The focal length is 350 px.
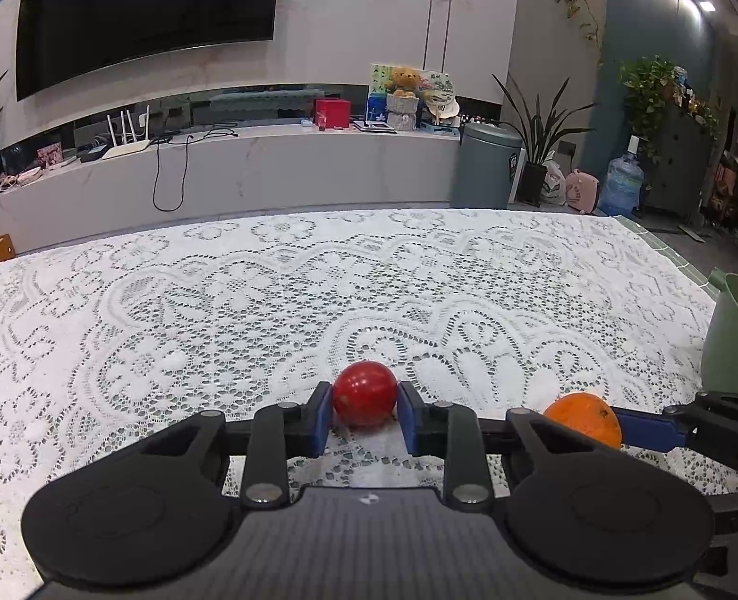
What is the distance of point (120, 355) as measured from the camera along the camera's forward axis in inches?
6.94

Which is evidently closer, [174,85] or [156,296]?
[156,296]

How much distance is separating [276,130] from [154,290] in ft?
4.119

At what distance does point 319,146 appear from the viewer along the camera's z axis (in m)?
1.256

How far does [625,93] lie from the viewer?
167.2 centimetres

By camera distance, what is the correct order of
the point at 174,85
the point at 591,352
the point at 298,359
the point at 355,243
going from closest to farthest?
1. the point at 298,359
2. the point at 591,352
3. the point at 355,243
4. the point at 174,85

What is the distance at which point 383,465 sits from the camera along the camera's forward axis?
14.4 centimetres

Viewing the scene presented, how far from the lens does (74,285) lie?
0.743ft

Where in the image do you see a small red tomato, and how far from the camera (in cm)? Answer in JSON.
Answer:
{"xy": [365, 393], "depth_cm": 14.2}

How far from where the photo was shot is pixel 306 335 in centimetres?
20.8

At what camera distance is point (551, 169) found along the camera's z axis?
1702 mm

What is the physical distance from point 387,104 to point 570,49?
127.5 centimetres

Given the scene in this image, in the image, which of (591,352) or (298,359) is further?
(591,352)

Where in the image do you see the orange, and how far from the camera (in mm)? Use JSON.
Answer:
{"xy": [585, 416], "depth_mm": 128}

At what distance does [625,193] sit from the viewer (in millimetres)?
1773

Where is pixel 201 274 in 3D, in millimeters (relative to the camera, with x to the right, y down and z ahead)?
(-130, -20, 252)

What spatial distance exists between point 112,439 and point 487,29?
199.7 centimetres

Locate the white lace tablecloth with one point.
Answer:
(320, 294)

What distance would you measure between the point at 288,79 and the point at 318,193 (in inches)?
21.52

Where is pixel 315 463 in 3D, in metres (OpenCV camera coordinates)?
(-0.024, 0.072, 0.143)
